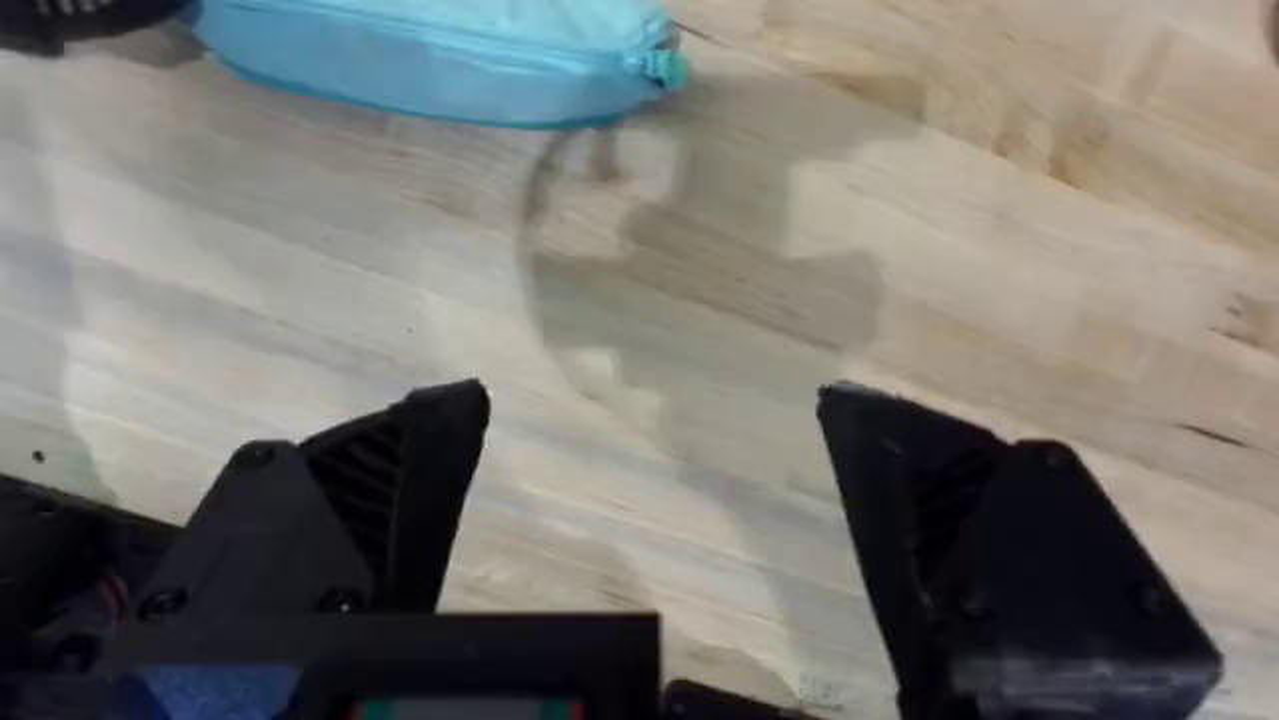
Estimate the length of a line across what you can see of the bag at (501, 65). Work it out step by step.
Actual size ≈ 21.1 cm
Opposite edges: (228, 65), (686, 65)
Size in pixels = 686 − 228 = 458 px
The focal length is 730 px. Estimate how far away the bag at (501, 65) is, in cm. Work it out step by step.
Distance = focal length × actual size / size in pixels = 730 × 21.1 / 458 = 33.6 cm
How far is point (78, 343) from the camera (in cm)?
42.2
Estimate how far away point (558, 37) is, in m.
0.31
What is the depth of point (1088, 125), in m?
0.40
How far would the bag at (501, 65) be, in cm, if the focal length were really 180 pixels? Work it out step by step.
Distance = focal length × actual size / size in pixels = 180 × 21.1 / 458 = 8.3 cm
